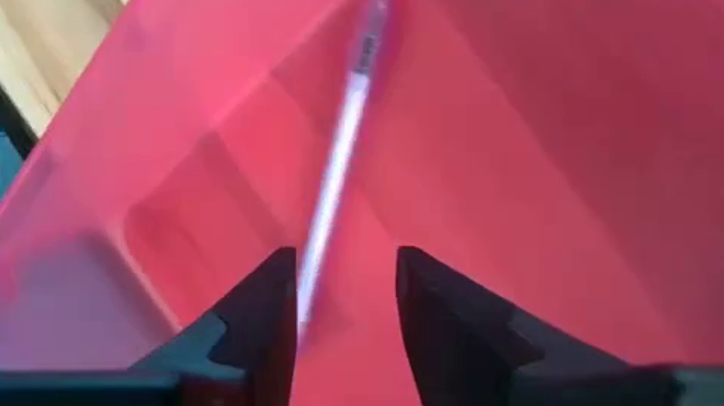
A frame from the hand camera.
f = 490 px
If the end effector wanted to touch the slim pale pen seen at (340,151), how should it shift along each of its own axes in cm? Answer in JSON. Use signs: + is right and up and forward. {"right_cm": 0.0, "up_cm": 1.3, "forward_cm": 4.7}
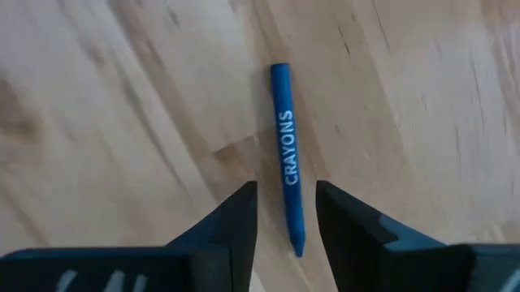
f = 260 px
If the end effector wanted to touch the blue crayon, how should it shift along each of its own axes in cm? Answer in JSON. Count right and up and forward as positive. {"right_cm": -0.2, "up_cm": 0.2, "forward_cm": 0.6}
